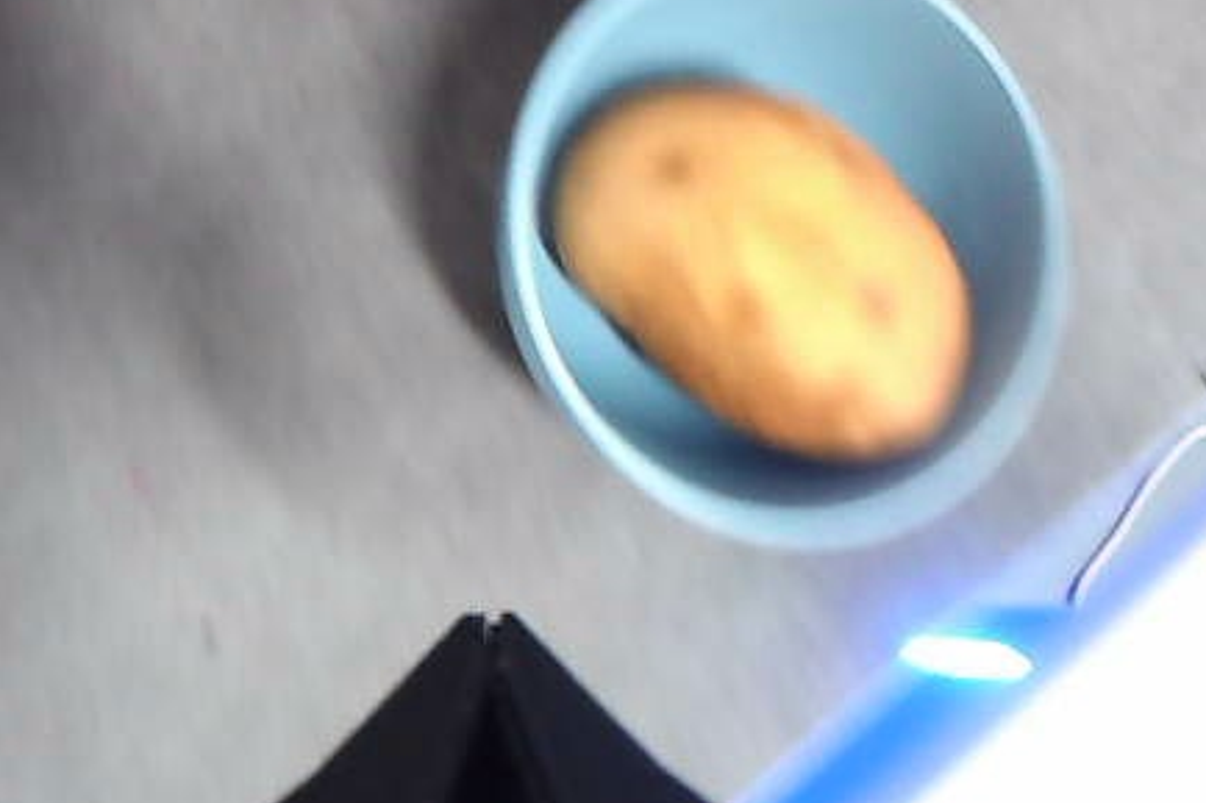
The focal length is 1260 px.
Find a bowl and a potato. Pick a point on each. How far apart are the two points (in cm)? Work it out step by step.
Bowl: pixel (804, 12), depth: about 26.8 cm
Potato: pixel (729, 220), depth: about 25.1 cm
Difference across the image: about 5.0 cm
Depth difference = 26.8 - 25.1 = 1.7 cm
Straight-line distance = sqrt(difference across the image^2 + depth difference^2) = sqrt(5.0^2 + 1.7^2) = 5.3 cm
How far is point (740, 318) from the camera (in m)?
0.252
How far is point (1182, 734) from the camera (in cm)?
33.6
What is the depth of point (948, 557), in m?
0.319
